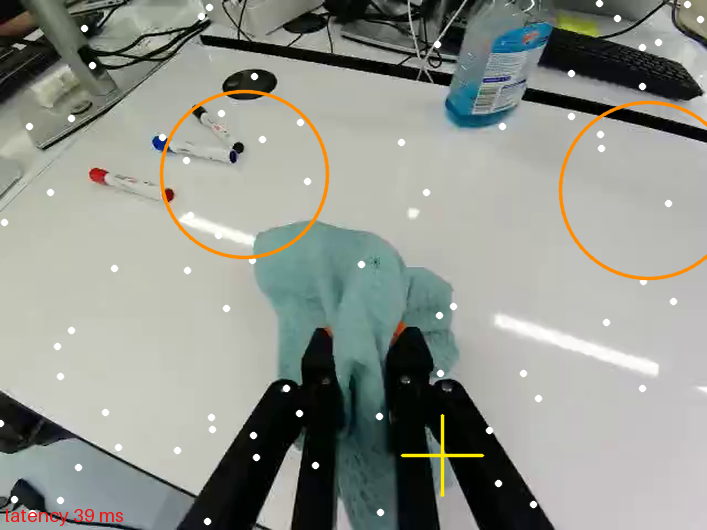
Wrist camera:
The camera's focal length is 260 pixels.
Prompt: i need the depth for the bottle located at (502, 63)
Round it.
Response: approximately 12 inches

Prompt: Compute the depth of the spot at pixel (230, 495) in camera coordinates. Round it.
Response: approximately 3 inches

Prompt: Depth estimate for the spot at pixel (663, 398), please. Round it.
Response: approximately 9 inches

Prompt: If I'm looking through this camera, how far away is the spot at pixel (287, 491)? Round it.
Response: approximately 8 inches

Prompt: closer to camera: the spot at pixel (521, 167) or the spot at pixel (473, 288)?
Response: the spot at pixel (473, 288)

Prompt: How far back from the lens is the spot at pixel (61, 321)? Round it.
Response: approximately 10 inches

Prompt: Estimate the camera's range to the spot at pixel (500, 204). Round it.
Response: approximately 13 inches

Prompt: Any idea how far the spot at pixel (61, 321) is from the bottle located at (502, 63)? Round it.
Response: approximately 22 inches

